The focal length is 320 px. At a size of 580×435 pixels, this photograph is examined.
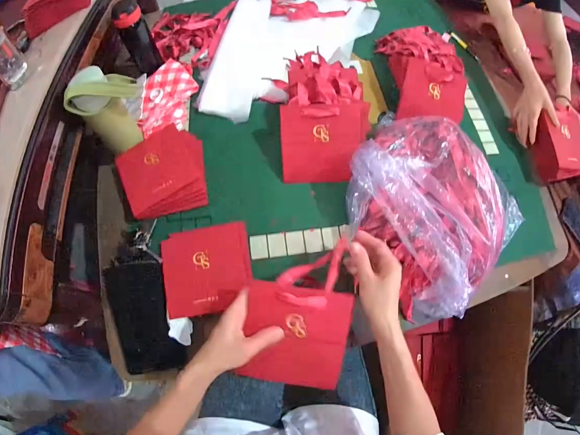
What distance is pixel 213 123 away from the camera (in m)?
0.606

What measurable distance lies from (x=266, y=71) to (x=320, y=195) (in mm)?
302

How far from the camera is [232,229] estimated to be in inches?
21.10

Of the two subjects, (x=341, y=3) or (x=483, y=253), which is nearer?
(x=483, y=253)

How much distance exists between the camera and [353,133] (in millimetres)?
538

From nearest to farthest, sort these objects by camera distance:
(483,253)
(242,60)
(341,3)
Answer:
(483,253) → (242,60) → (341,3)

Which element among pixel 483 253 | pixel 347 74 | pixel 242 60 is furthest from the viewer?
pixel 242 60

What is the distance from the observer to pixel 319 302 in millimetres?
407

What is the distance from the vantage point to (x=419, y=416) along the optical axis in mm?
350

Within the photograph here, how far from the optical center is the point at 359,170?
0.484 metres

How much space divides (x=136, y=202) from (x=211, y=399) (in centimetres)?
40.0

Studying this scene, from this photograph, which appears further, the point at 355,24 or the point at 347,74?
the point at 355,24

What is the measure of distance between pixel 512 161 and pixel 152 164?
2.415ft

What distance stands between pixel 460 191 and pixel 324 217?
0.239 metres

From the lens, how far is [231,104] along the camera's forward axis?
1.992 ft

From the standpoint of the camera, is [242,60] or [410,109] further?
[242,60]

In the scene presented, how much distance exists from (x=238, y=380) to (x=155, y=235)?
1.025 ft

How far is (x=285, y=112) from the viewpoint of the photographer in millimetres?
536

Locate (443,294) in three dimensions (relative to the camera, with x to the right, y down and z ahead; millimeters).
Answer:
(239, 121, 445)

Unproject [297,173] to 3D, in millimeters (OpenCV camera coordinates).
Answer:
(13, -76, 549)

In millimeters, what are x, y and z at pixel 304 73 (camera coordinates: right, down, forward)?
(27, -280, 575)

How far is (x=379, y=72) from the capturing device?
669 millimetres

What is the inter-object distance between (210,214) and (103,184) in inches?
9.83
